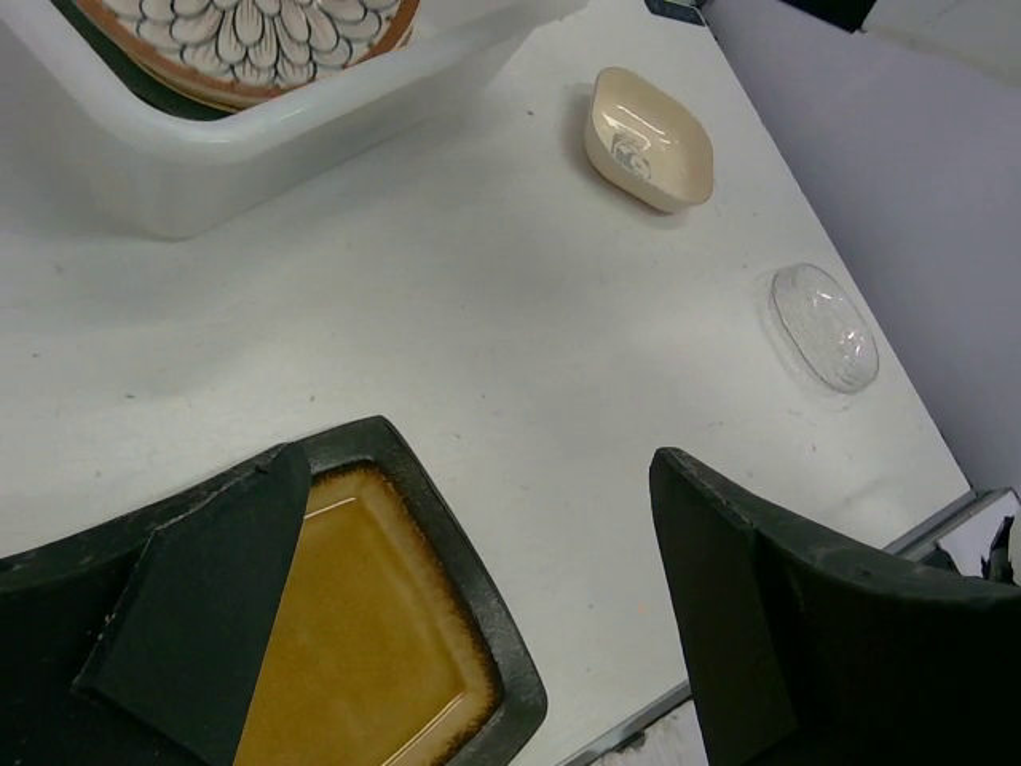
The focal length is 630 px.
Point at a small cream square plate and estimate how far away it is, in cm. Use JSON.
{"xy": [646, 144], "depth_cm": 63.1}
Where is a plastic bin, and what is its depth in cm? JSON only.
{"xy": [246, 152], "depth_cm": 27.4}
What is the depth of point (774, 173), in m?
0.748
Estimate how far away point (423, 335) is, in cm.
42.3
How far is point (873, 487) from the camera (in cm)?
59.7
